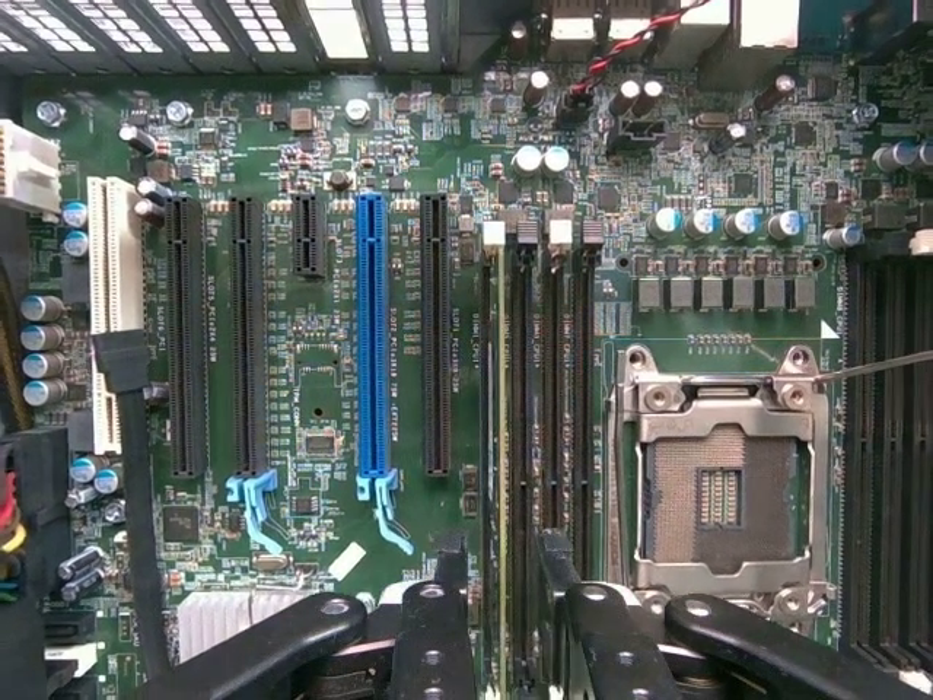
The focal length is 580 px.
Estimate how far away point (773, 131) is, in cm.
19.3
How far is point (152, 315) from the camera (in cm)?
19.1
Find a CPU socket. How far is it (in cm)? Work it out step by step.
Location: (726, 451)
Endpoints: (620, 485), (827, 483)
Span in pixels = sqrt((827 - 620)^2 + (485 - 483)^2) = 207 px
True span ≈ 7.2 cm
Distance from the camera = focal length * true span / span in pixels = 580 * 7.2 / 207 = 20.2 cm
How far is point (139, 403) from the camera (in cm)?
17.5
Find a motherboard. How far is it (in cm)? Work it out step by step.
Location: (442, 312)
Endpoints: (32, 390), (822, 372)
Span in pixels = sqrt((822 - 32)^2 + (390 - 372)^2) = 790 px
True span ≈ 26.1 cm
Distance from the camera = focal length * true span / span in pixels = 580 * 26.1 / 790 = 19.2 cm
